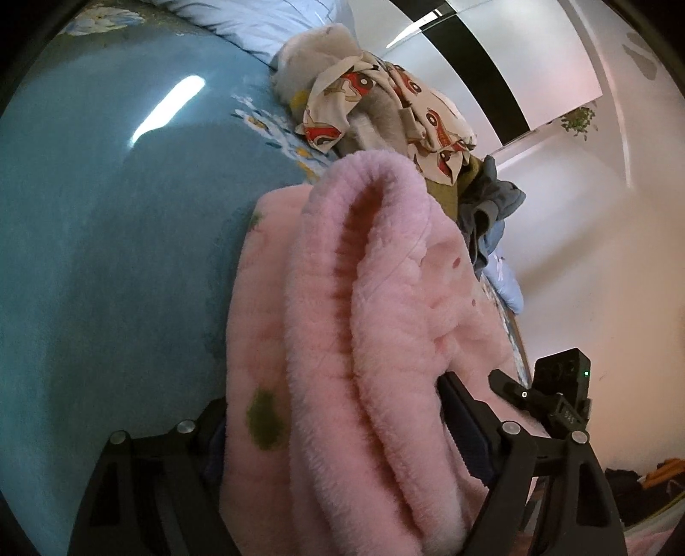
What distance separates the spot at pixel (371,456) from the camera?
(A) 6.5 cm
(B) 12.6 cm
(A) 6.5 cm
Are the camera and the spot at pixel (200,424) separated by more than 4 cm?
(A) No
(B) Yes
(B) Yes
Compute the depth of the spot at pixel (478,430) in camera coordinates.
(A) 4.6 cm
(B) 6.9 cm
(B) 6.9 cm
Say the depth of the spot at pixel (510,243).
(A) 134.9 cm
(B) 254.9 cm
(B) 254.9 cm
